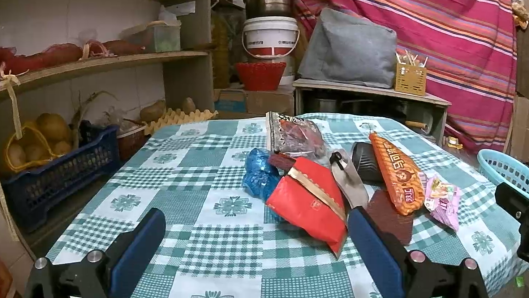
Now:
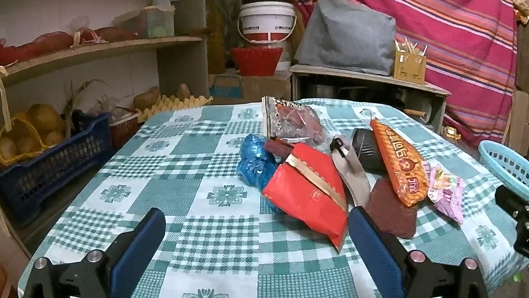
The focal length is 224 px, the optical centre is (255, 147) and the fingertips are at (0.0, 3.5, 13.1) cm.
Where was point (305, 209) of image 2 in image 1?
[305, 218]
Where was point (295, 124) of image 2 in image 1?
[297, 139]
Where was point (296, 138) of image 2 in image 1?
[298, 152]
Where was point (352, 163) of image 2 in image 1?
[351, 175]
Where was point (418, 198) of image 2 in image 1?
[414, 207]
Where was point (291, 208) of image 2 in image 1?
[293, 217]
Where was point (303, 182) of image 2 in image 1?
[304, 193]
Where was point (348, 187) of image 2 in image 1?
[347, 198]
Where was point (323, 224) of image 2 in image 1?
[322, 232]
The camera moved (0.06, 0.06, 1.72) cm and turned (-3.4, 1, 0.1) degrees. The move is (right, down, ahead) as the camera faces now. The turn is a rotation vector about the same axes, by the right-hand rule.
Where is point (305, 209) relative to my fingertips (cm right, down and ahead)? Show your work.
Match in image 1: (305, 218)
Lens distortion: small
Without the rotation = (305, 218) rotated by (3.4, -1, -0.1) degrees = (300, 203)
Shift in y = 203 − 209 = -6 px, too small to triangulate
Depth by eye ≈ 18.6 cm
Right of the camera ≈ 4.3 cm
Down from the camera ≈ 5.4 cm
From the fingertips = (right, down, depth) − fingertips = (4.3, 5.4, 18.6) − (0.0, 3.5, 13.1) = (4.3, 1.9, 5.5) cm
Is that point where the fingertips would close? no
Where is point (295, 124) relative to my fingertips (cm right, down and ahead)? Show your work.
Match in image 1: (297, 139)
Lens distortion: small
Without the rotation = (297, 139) rotated by (3.4, -1, -0.1) degrees = (293, 126)
Shift in x = 293 − 295 = -2 px, too small to triangulate
Depth by eye ≈ 35.4 cm
Right of the camera = (x − centre x) × depth / focal length = (295 − 255) × 35.4 / 224 = 6.3 cm
Down from the camera = (y − centre y) × depth / focal length = (124 − 147) × 35.4 / 224 = -3.6 cm
From the fingertips = (right, down, depth) − fingertips = (6.3, -3.6, 35.4) − (0.0, 3.5, 13.1) = (6.3, -7.1, 22.3) cm
Is that point where the fingertips would close? no
